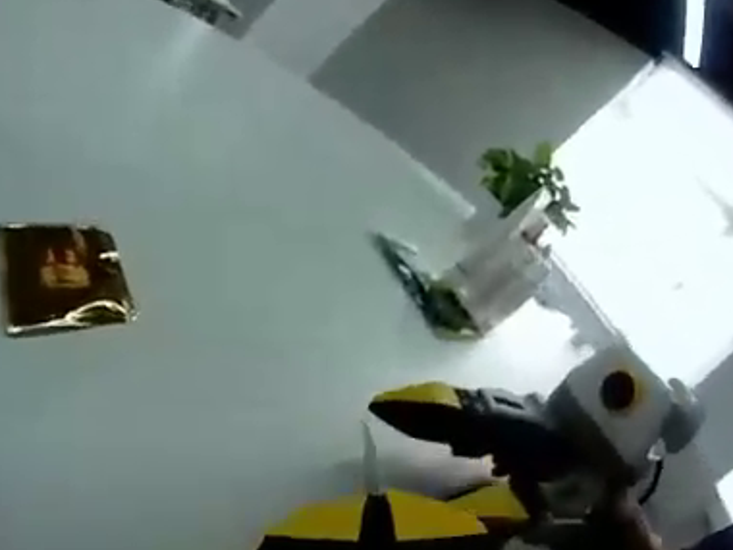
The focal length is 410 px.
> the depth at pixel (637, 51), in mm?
2168
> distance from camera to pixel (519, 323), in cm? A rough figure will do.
77
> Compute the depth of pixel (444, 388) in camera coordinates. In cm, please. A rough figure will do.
21
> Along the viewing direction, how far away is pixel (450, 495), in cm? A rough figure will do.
23
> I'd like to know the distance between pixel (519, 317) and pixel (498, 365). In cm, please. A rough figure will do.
36
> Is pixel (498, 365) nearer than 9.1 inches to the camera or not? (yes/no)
No.
